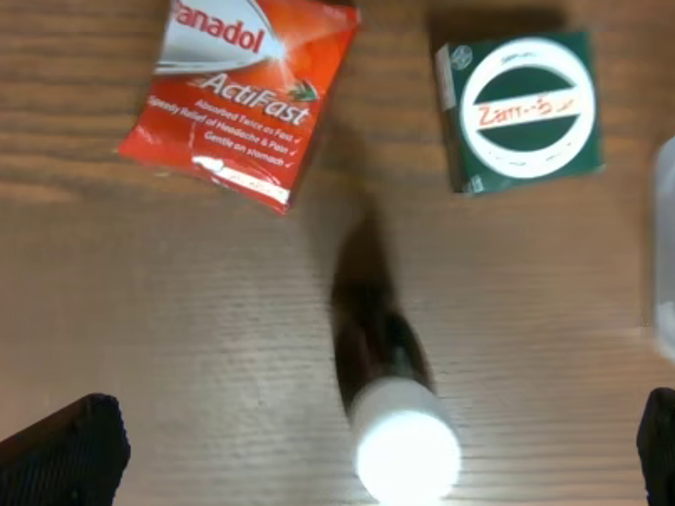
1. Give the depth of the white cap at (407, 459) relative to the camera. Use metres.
approx. 0.15 metres
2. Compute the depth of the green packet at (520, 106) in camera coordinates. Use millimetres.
approx. 227 millimetres
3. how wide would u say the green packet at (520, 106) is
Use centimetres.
approx. 6 centimetres
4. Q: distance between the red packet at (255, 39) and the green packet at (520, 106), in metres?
approx. 0.11 metres
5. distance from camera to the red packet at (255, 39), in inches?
approx. 8 inches
